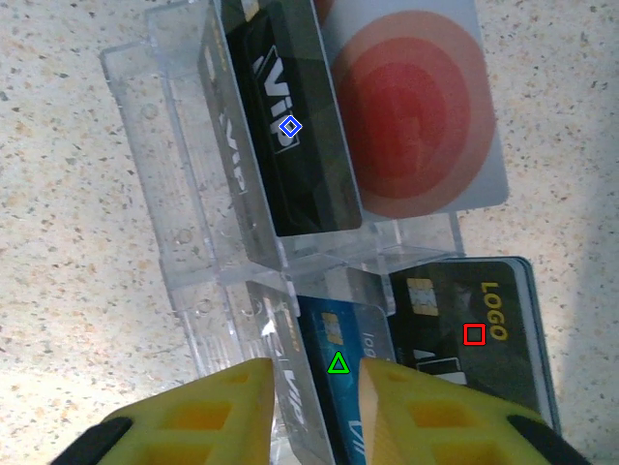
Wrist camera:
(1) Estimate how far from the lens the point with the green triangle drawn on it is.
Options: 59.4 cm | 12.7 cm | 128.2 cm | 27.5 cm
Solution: 12.7 cm
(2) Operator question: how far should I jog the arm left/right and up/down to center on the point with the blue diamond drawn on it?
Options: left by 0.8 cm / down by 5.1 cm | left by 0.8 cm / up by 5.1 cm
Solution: left by 0.8 cm / up by 5.1 cm
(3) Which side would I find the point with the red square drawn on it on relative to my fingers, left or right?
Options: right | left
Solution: right
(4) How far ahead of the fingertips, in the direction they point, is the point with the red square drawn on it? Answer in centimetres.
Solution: 0.9 cm
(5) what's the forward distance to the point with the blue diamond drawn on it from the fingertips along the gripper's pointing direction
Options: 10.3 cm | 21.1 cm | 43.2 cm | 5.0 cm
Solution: 5.0 cm
